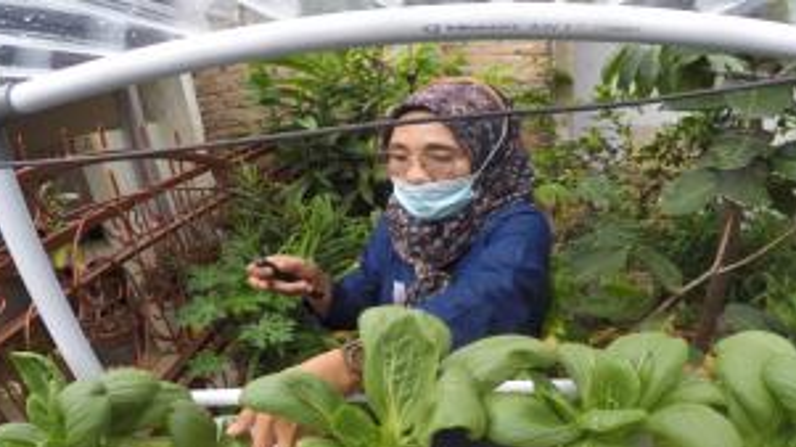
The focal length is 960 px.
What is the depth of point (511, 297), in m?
1.336
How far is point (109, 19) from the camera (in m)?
0.903
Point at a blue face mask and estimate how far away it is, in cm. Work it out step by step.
Location: (442, 191)
Opposite edges: (405, 210), (509, 128)
Size in the image = √((509 − 405)² + (210 − 128)²) = 132 px
True size ≈ 18.9 cm
Distance from the camera = focal length × true size ÷ size in the image = 960 × 18.9 ÷ 132 = 137.5 cm
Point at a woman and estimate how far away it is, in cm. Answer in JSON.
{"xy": [427, 244], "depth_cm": 145.9}
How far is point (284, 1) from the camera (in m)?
0.867
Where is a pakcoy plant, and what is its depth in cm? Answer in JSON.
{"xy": [104, 435], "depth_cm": 94.2}
